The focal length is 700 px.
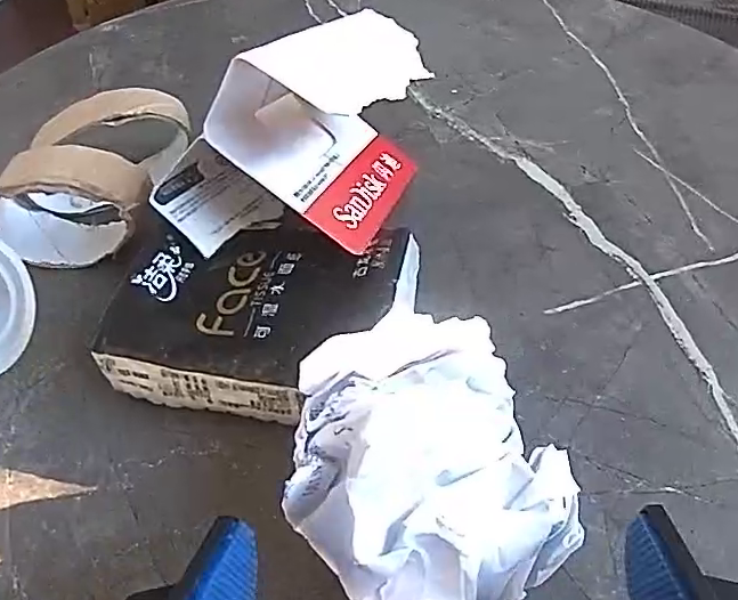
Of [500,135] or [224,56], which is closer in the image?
[500,135]

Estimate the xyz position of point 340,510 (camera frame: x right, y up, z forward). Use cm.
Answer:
(-0.5, -3.6, 11.6)

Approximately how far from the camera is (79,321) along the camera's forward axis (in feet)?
0.637

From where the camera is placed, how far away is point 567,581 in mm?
131

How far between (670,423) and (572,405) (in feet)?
0.081

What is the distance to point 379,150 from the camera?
21.4 centimetres

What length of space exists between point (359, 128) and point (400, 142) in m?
0.031

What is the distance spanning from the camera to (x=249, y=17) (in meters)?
0.331

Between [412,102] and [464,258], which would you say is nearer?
[464,258]

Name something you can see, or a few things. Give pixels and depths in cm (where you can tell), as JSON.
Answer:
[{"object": "white card package", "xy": [313, 113]}, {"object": "crumpled white paper ball", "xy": [428, 477], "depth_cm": 11.9}, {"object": "black tissue pack", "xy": [222, 331], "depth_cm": 15.9}]

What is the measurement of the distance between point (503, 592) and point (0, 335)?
13.7cm

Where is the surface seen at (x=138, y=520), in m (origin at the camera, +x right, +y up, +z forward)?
(-0.053, -0.049, 0.149)

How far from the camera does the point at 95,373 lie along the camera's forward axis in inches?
7.09

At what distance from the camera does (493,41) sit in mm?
294

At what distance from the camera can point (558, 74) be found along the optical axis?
0.887 ft

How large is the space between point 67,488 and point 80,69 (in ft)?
0.766

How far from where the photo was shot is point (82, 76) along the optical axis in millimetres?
305

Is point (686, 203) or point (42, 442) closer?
point (42, 442)
